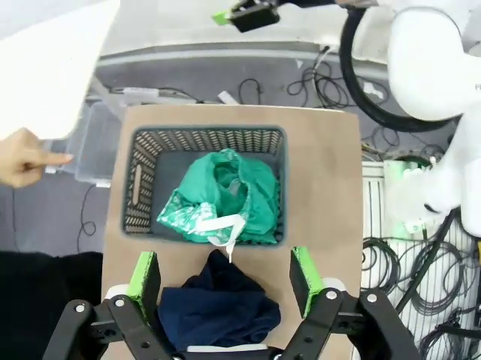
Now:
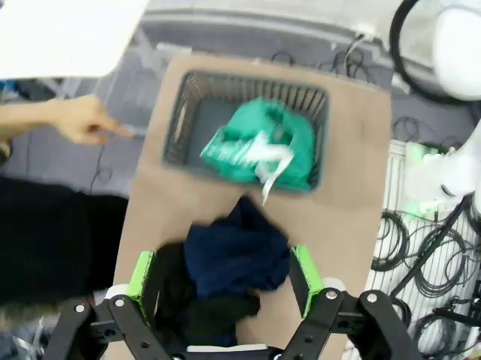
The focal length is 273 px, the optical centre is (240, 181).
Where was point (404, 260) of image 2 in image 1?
[397, 285]
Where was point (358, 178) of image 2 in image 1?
[333, 214]
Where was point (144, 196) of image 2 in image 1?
[115, 262]
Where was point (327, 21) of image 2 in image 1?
[289, 39]
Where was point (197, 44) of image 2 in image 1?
[163, 84]
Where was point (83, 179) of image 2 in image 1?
[68, 234]
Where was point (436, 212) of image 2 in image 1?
[424, 230]
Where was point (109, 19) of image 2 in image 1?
[62, 77]
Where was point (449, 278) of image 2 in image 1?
[448, 291]
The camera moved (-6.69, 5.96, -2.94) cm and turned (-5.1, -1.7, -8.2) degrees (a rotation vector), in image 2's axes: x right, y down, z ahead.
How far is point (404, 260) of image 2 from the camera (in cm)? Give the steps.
Match in image 1: (397, 285)
Lens distortion: too large to triangulate
Estimated depth ~ 68.8 cm
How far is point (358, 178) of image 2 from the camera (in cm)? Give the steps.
Match in image 1: (333, 214)
Lens distortion: too large to triangulate
Estimated depth ~ 59.8 cm
